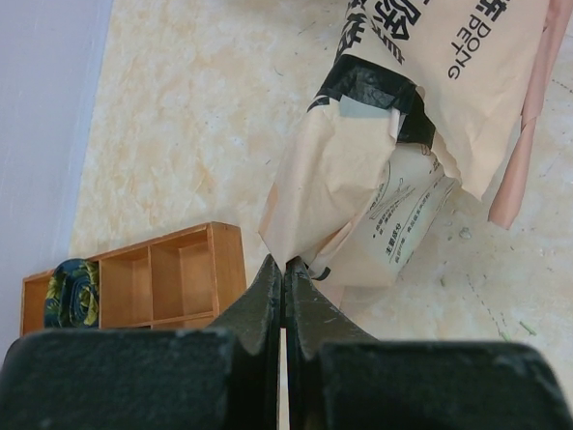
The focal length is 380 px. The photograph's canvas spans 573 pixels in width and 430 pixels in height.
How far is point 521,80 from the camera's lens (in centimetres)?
19.7

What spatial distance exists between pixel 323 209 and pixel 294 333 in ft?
0.208

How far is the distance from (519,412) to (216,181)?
16.69 inches

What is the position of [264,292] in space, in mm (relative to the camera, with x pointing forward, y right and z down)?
(106, -6, 22)

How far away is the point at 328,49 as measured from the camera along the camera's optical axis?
0.393 m

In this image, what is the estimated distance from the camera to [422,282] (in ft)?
1.018

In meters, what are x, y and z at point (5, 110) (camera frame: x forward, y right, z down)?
(0.512, -0.387, -0.144)

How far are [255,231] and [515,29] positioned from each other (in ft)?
0.918

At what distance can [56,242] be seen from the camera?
572mm

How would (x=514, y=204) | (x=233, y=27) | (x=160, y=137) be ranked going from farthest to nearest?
(x=160, y=137)
(x=233, y=27)
(x=514, y=204)

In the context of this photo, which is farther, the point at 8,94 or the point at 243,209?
the point at 8,94

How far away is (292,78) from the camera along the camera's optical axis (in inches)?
16.10

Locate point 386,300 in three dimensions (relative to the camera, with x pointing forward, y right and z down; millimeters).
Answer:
(322, 85, 73)

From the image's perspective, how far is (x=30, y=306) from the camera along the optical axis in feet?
1.665

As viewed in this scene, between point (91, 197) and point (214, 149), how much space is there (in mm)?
235

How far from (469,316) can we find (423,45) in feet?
0.676

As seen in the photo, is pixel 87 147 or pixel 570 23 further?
pixel 87 147

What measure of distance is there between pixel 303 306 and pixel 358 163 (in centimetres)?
6.4

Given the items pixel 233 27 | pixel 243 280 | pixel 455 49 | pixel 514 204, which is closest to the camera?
pixel 455 49

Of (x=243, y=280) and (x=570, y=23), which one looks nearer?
(x=570, y=23)

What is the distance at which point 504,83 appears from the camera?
196mm

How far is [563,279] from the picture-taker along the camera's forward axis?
26.5cm

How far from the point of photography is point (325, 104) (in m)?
0.135
